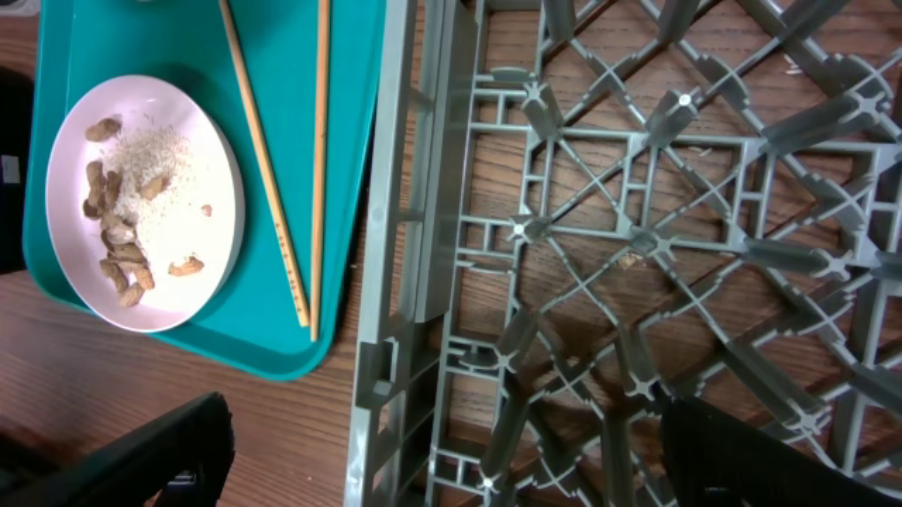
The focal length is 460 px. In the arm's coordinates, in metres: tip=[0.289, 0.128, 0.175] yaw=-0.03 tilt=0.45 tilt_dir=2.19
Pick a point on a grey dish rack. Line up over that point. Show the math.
Grey dish rack: at (409, 464)
Spot straight below the gripper: (535, 290)
Offset right in the picture: about -0.063 m
Offset up in the picture: about -0.094 m
Picture right, in the arm's axes = (cos(yaw), sin(yaw)) = (cos(-0.03), sin(-0.03)) = (1.000, -0.030)
Picture up, in the arm's axes = (-sin(yaw), cos(yaw)) = (0.030, 1.000)
Move = offset right * picture right + offset up * picture up = -0.063 * (1.000, -0.030) + (-0.094) * (0.030, 1.000) = (-0.066, -0.092) m
Goal = tip + move = (0.289, 0.128) + (-0.066, -0.092) = (0.223, 0.036) m
Distance to move = sqrt((-0.066)^2 + (-0.092)^2) = 0.113 m
Already lined up (within 0.02 m)? 0.113 >= 0.02, so no
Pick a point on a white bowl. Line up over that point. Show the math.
White bowl: at (138, 99)
Spot straight below the gripper: (535, 290)
Offset right in the picture: about -0.296 m
Offset up in the picture: about 0.130 m
Picture right, in the arm's axes = (cos(yaw), sin(yaw)) = (cos(-0.03), sin(-0.03)) = (1.000, -0.030)
Picture up, in the arm's axes = (-sin(yaw), cos(yaw)) = (0.030, 1.000)
Move = offset right * picture right + offset up * picture up = -0.296 * (1.000, -0.030) + 0.130 * (0.030, 1.000) = (-0.292, 0.139) m
Goal = tip + move = (0.289, 0.128) + (-0.292, 0.139) = (-0.003, 0.267) m
Distance to move = sqrt((-0.292)^2 + 0.139^2) = 0.323 m
Already lined up (within 0.02 m)? 0.323 >= 0.02, so no
